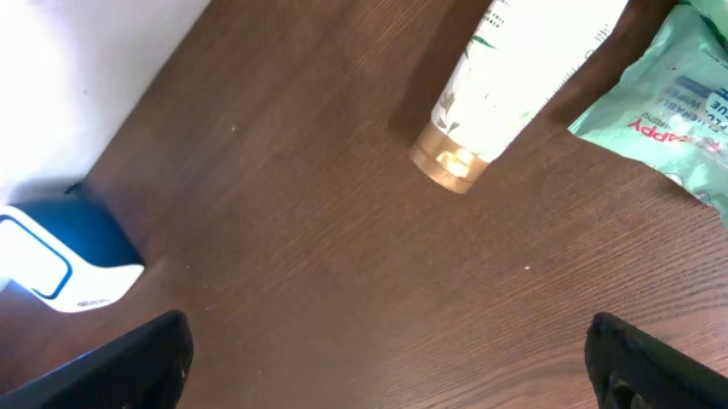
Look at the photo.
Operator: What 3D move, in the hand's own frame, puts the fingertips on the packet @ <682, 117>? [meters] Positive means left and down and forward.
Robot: [-0.148, -0.023, 0.120]
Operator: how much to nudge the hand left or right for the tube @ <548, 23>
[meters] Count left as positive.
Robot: -0.088
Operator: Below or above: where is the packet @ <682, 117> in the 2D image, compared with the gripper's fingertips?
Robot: above
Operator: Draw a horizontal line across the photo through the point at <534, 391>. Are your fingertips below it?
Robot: no
